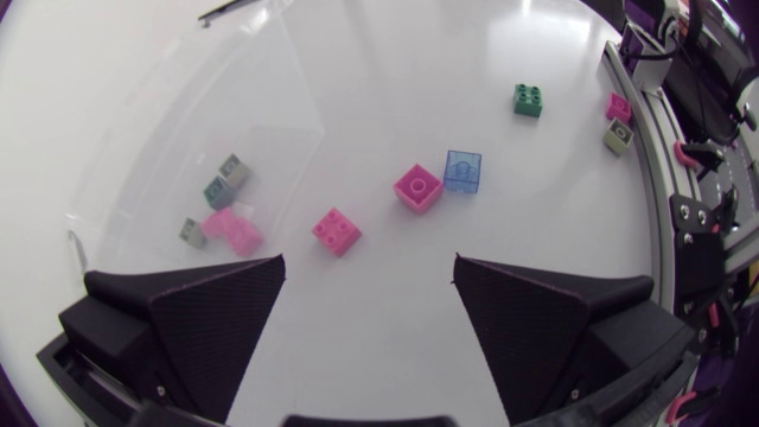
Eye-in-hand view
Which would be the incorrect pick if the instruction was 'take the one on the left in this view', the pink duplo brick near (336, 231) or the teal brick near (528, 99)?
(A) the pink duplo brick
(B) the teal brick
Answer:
B
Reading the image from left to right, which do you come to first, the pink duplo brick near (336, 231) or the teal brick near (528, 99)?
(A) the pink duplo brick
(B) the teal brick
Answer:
A
